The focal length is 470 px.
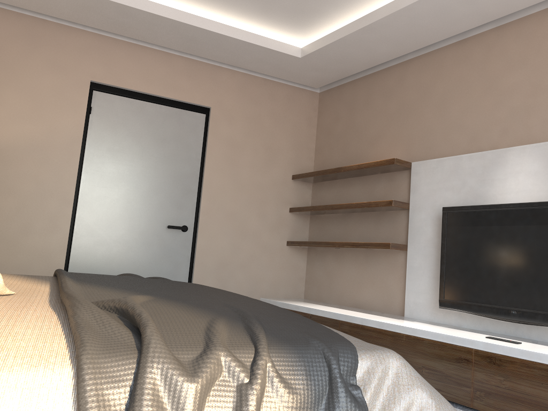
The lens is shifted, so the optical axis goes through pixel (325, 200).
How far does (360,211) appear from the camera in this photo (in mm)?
4054

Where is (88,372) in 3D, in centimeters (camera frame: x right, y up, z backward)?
(-38, -27, -75)

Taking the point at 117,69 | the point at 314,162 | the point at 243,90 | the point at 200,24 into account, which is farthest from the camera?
the point at 314,162

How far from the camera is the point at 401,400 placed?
1.01 metres

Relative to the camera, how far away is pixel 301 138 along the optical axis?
15.6ft

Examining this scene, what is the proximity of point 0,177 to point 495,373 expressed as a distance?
11.9ft

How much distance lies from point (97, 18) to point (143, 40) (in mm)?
403

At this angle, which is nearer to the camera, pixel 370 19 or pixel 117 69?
pixel 370 19

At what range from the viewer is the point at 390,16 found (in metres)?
3.31

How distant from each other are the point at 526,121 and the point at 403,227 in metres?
1.22

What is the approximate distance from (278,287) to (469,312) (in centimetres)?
204

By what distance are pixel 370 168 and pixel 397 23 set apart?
1.13 meters

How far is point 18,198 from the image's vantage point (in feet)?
11.6

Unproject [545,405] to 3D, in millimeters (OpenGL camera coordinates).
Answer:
(1073, -1004, -2305)

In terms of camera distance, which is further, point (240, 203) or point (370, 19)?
point (240, 203)

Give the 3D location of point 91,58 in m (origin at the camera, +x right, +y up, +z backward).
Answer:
(-1.92, 1.17, -3.86)

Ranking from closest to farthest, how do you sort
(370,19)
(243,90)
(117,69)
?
(370,19)
(117,69)
(243,90)

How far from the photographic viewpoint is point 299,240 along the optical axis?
4.66 m

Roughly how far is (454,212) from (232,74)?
2.50 meters

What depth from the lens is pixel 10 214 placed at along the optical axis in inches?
138

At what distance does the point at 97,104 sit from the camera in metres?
3.91

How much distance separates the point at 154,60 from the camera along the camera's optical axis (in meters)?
4.11
